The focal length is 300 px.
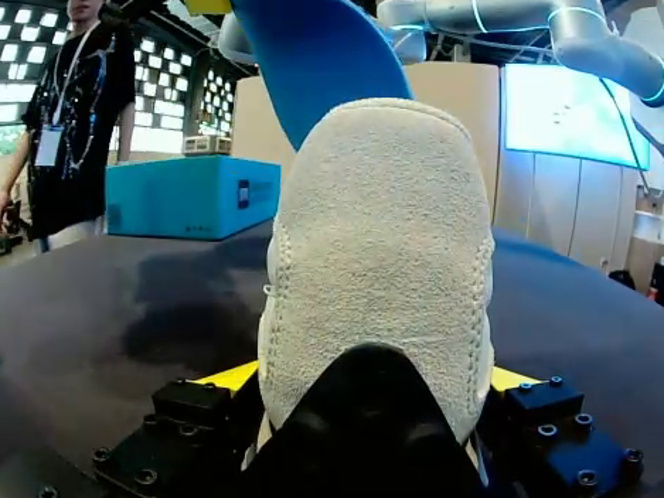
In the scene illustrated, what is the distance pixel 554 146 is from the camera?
1442 mm

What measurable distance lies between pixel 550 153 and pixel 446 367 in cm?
206.5

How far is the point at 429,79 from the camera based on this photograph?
196.8cm

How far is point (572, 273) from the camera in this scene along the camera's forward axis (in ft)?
1.143

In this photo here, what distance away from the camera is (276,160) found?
8.486 ft

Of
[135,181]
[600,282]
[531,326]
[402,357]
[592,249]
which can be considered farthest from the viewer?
[592,249]

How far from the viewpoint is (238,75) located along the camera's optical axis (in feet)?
19.940

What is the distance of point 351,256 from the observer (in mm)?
82

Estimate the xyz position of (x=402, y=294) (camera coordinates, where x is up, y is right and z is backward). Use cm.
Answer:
(-1.2, 1.8, -7.5)

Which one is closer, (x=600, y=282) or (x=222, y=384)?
(x=222, y=384)

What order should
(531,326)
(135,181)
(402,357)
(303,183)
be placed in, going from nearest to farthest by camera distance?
(402,357)
(303,183)
(531,326)
(135,181)

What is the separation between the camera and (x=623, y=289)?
27.1cm

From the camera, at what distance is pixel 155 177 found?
0.465m

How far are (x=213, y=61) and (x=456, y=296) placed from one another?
7.512 metres

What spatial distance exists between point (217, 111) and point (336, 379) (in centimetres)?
709.8

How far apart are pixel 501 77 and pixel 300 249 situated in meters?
2.413

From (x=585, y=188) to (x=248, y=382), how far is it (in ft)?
8.897

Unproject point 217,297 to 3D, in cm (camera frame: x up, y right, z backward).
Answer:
(-4.4, -10.5, -25.7)

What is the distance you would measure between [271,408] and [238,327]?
0.446 feet

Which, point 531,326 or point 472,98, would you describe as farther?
point 472,98

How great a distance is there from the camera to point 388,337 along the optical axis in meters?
0.074

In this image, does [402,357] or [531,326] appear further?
[531,326]

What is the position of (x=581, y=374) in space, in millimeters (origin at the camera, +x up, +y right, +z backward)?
(-83, 159, -131)
